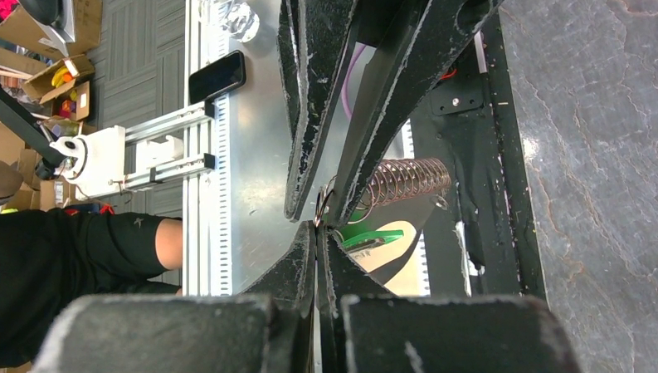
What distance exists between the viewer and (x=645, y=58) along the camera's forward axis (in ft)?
1.40

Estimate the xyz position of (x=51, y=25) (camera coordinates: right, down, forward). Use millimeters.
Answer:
(-325, -188, 407)

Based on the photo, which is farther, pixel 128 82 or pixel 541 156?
pixel 128 82

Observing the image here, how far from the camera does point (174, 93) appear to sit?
2.00m

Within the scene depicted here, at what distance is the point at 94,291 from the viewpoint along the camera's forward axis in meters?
0.87

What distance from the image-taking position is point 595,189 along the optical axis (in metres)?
0.43

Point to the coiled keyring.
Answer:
(402, 183)

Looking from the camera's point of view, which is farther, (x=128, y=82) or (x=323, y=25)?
(x=128, y=82)

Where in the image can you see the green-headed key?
[369,236]

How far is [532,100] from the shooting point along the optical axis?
474 millimetres

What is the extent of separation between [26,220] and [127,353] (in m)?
1.11

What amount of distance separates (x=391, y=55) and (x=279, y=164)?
54.3 cm

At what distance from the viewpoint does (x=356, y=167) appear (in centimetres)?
11.8

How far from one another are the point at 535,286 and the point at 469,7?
45.6 cm

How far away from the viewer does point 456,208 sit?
49.4 cm

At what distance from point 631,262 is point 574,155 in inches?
5.32

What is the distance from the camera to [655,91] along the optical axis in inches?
16.50

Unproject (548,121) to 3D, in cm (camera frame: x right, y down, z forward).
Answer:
(28.2, -8.3, 46.3)

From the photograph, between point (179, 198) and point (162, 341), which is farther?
point (179, 198)
